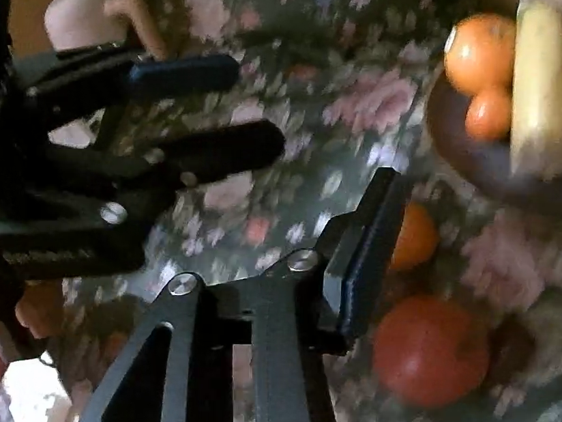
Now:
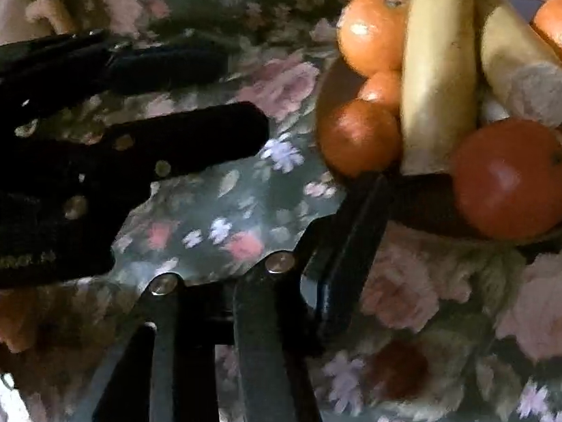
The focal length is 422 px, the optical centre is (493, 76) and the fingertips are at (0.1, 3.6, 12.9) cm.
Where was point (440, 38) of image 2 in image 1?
[549, 64]
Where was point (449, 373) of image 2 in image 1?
[554, 343]
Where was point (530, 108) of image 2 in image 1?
out of view
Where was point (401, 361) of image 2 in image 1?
[512, 336]
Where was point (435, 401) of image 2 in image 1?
[543, 367]
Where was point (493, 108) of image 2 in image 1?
out of view
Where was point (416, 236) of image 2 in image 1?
[521, 229]
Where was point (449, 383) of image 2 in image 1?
[554, 352]
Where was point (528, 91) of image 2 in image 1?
out of view
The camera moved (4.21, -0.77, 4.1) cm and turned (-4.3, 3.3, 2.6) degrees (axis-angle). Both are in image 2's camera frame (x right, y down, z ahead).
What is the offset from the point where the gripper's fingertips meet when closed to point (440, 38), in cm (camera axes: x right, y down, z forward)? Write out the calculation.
Same point in image 1: (549, 64)
Lens distortion: small
Corrected for the turn = (549, 64) rotated by (4.3, -3.3, -2.6) degrees = (523, 30)
Parallax in x = 523 - 440 = 83 px
Pixels from centre = 523 - 493 = 30 px
Depth = (focal length · move right - pixels from centre · move ahead) / parallax = (422 · 4.21 - 30 · 4.1) / 83 = (1776.62 - 123) / 83 = 1653.62 / 83 = 19.9 cm
Right of the camera = (x - centre x) · depth / focal length = (440 - 493) · 19.9 / 422 = -2.5 cm
Down from the camera = (y - centre y) · depth / focal length = (38 - 76) · 19.9 / 422 = -1.8 cm
From the fingertips = (right, down, depth) - fingertips = (-2.5, -1.8, 19.9) - (0.1, 3.6, 12.9) = (-2.6, -5.4, 7.0) cm
Between the fingers? no
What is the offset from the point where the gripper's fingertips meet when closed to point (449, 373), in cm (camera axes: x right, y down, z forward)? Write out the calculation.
Same point in image 1: (554, 343)
Lens distortion: too large to triangulate
Depth by eye ≈ 14.0 cm
Right of the camera ≈ -1.8 cm
Down from the camera ≈ 12.0 cm
From the fingertips = (right, down, depth) - fingertips = (-1.8, 12.0, 14.0) - (0.1, 3.6, 12.9) = (-1.9, 8.4, 1.1) cm
Between the fingers? no
